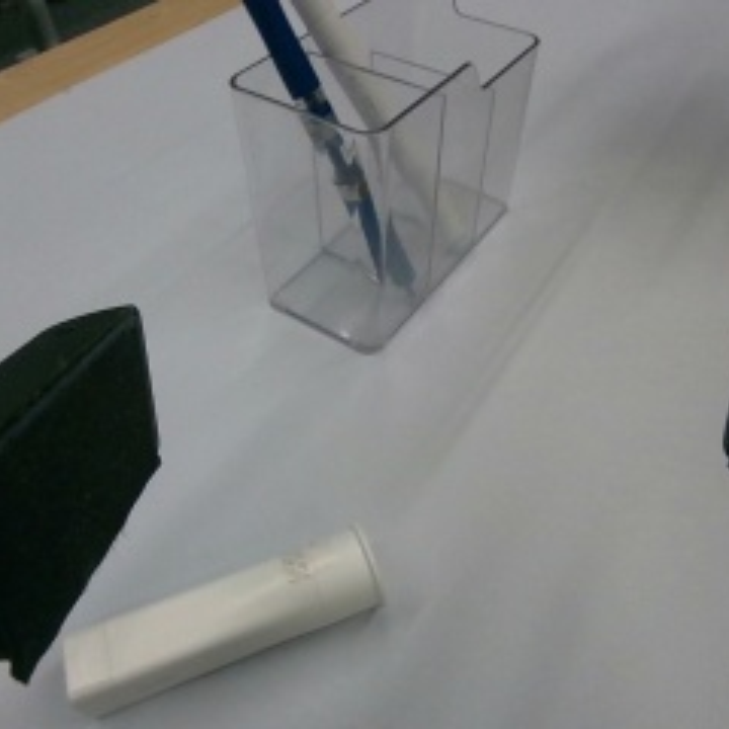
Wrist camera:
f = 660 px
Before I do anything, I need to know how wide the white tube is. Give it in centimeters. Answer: 2.3cm.
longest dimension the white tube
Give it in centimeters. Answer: 8.8cm.
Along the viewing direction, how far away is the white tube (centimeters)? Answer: 18.3cm.
